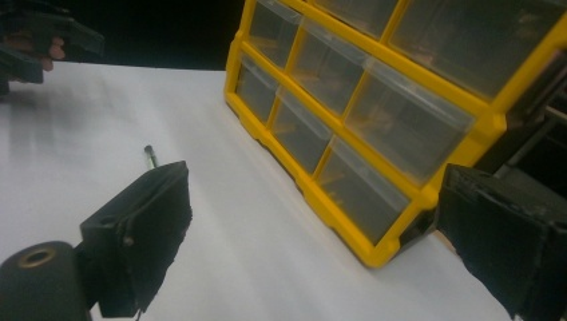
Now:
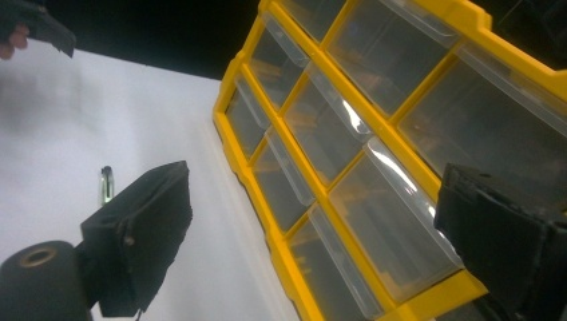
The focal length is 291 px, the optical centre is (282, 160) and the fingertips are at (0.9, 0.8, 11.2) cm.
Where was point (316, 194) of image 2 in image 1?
[333, 127]
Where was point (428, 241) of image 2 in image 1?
[438, 125]
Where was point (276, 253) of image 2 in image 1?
[308, 192]
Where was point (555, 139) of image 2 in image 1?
[523, 0]
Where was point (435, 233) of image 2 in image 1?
[440, 113]
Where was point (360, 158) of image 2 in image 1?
[364, 78]
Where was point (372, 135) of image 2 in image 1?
[368, 56]
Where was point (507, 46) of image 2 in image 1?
out of view
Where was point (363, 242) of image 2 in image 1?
[382, 151]
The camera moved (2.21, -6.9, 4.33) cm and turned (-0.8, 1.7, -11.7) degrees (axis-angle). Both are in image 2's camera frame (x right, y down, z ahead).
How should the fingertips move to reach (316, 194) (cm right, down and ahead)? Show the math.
In image 1: (333, 127)
Lens distortion: small
With the camera's turn undone = (333, 127) rotated by (0.8, -1.7, 11.7) degrees = (330, 133)
Disparity in y = 133 - 194 = -61 px
Pixels from centre = 133 - 160 = -27 px
Depth = (focal length · move down - pixels from centre · move ahead) / disparity = (291 · (-6.9) - (-27) · 4.33) / (-61) = (-2007.9 - (-116.91)) / (-61) = -1890.99 / (-61) = 31.0 cm
Right of the camera = (x - centre x) · depth / focal length = (316 - 282) · 31.0 / 291 = 3.6 cm
Down from the camera = (y - centre y) · depth / focal length = (194 - 160) · 31.0 / 291 = 3.6 cm
Offset = (right, down, depth) - fingertips = (3.6, 3.6, 31.0) - (0.9, 0.8, 11.2) = (2.7, 2.8, 19.8) cm
Between the fingers? no
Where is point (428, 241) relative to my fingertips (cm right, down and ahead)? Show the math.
In image 1: (438, 125)
Lens distortion: small
With the camera's turn undone = (438, 125) rotated by (0.8, -1.7, 11.7) degrees = (431, 153)
Disparity in y = 153 - 241 = -88 px
Pixels from centre = 153 - 160 = -7 px
Depth = (focal length · move down - pixels from centre · move ahead) / disparity = (291 · (-6.9) - (-7) · 4.33) / (-88) = (-2007.9 - (-30.31)) / (-88) = -1977.59 / (-88) = 22.5 cm
Right of the camera = (x - centre x) · depth / focal length = (428 - 282) · 22.5 / 291 = 11.3 cm
Down from the camera = (y - centre y) · depth / focal length = (241 - 160) · 22.5 / 291 = 6.3 cm
Offset = (right, down, depth) - fingertips = (11.3, 6.3, 22.5) - (0.9, 0.8, 11.2) = (10.4, 5.5, 11.3) cm
Between the fingers? no
